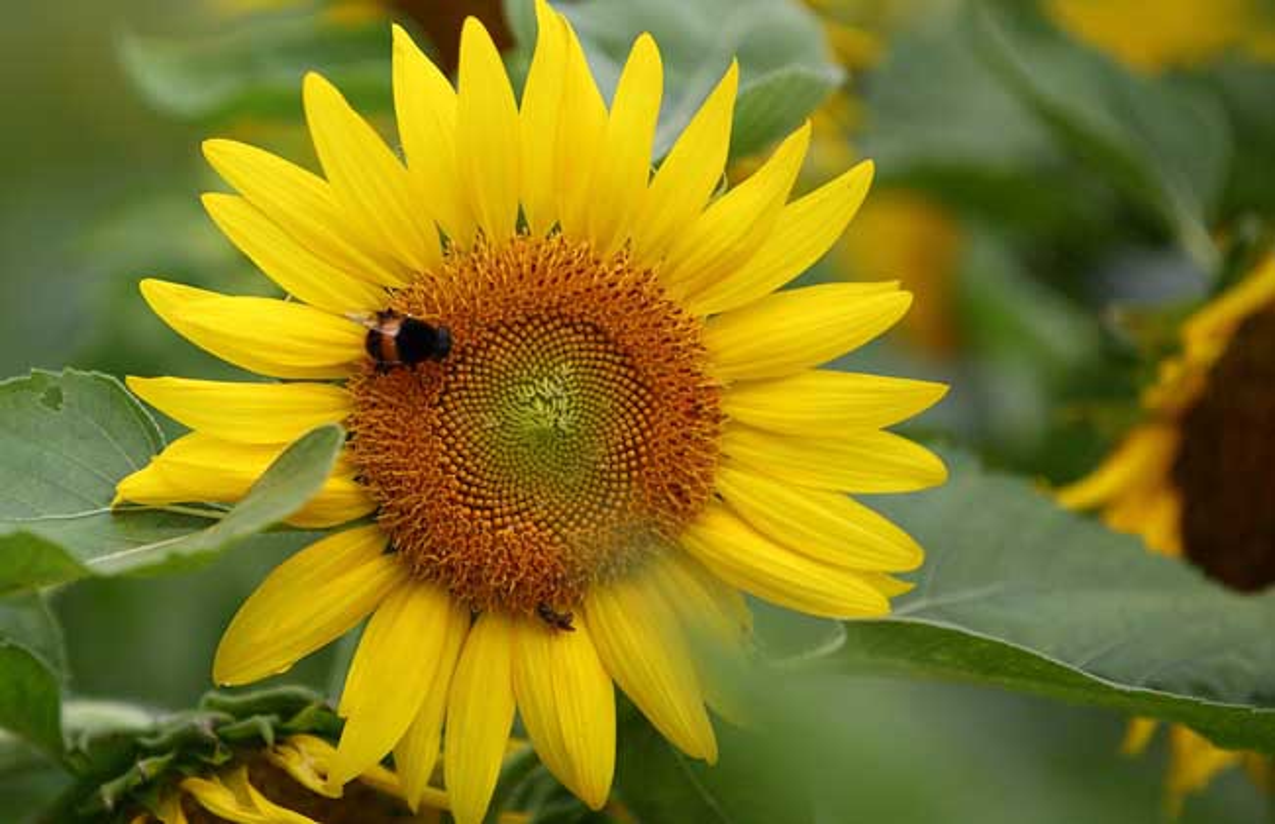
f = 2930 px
1. From end to end, how long is the bumblebee @ [403, 340]?
Options: 2.8 cm | 1.6 cm
1.6 cm
2. will need to grip the flower disc @ [538, 424], how wide is it
Options: 10.9 cm | 7.2 cm | 16.6 cm
7.2 cm
3. please estimate depth for the bumblebee @ [403, 340]
Options: 29.4 cm | 56.4 cm
56.4 cm
4. What does the bumblebee @ [403, 340] measure across?
1.0 cm
